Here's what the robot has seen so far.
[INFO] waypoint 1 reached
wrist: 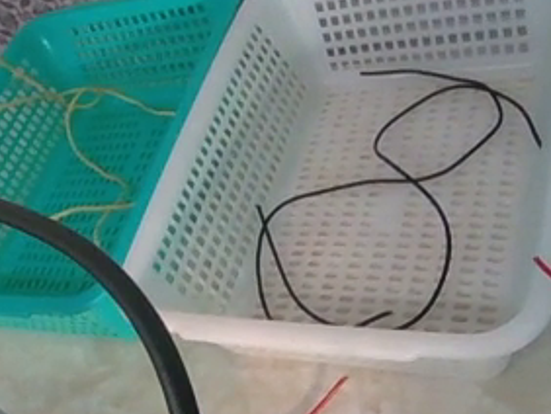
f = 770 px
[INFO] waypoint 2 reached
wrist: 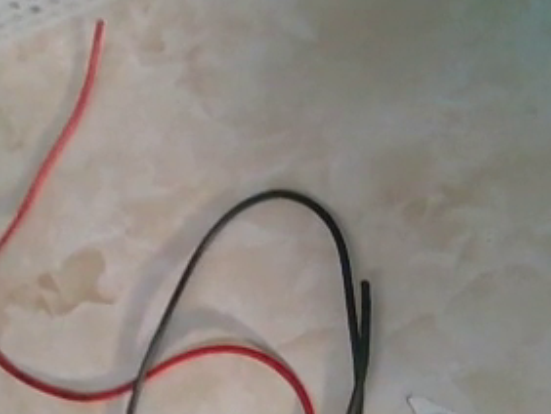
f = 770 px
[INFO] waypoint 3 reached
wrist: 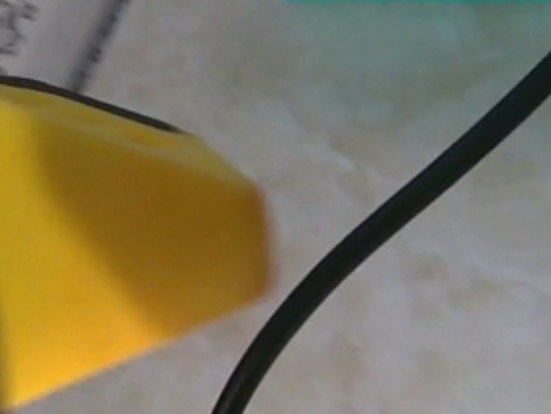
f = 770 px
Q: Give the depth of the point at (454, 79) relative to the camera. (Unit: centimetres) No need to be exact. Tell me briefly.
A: 38 cm or so.
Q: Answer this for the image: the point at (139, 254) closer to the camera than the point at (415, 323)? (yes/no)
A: yes
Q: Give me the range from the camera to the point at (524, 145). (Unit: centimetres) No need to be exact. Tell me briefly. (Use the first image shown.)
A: Looks like 58 cm.
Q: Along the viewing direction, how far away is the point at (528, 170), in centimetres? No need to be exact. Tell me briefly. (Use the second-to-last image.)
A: Around 26 cm.
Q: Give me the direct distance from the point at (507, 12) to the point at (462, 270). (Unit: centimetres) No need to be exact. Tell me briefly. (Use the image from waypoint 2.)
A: roughly 9 cm
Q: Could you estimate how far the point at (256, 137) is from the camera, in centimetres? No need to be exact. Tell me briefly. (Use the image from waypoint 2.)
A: Its depth is about 31 cm.
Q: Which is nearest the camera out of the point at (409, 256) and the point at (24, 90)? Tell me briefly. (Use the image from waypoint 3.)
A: The closer one is the point at (24, 90).
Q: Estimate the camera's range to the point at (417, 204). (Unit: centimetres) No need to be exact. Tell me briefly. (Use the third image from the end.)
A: Close to 58 cm.
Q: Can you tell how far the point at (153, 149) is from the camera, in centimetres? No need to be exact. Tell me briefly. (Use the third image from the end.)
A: It's 73 cm away.
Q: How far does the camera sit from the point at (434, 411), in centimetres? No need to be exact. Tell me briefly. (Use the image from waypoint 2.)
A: Depth: 26 cm.
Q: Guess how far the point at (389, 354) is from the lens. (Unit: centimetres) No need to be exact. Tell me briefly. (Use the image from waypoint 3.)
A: Estimated at 34 cm.
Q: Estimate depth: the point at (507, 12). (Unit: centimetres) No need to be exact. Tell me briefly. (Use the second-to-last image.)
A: That's 27 cm.
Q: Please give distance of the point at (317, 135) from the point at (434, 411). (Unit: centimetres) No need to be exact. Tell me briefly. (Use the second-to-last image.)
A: About 11 cm, straight-line.
